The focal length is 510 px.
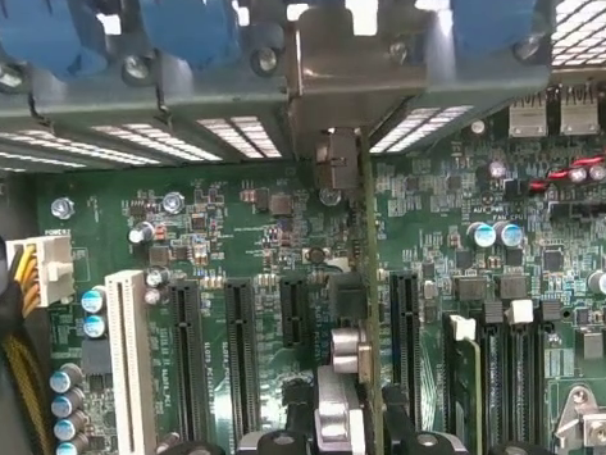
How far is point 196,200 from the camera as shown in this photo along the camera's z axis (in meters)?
0.19

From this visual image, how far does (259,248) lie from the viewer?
0.19 m

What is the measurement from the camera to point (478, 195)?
187 mm

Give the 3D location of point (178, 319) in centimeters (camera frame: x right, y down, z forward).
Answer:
(-4.6, 3.4, 18.7)

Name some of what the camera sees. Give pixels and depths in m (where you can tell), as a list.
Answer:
- gpu [359, 305]
- motherboard [227, 230]: 0.189 m

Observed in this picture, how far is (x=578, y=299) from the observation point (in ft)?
0.62

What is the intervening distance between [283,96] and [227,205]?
11.2 centimetres

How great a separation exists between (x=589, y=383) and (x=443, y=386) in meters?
0.06

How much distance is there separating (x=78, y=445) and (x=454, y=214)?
0.17 m

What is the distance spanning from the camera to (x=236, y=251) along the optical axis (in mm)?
189

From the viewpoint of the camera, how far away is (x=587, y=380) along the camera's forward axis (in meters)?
0.19

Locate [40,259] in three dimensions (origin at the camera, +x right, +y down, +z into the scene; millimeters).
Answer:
(-86, 11, 167)

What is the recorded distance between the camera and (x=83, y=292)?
0.628 ft

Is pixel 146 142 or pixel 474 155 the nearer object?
pixel 146 142

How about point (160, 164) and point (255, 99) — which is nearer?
point (255, 99)

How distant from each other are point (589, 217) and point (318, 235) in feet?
0.32

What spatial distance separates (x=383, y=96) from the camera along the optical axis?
3.33 inches

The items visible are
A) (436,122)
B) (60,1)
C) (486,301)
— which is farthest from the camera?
(486,301)
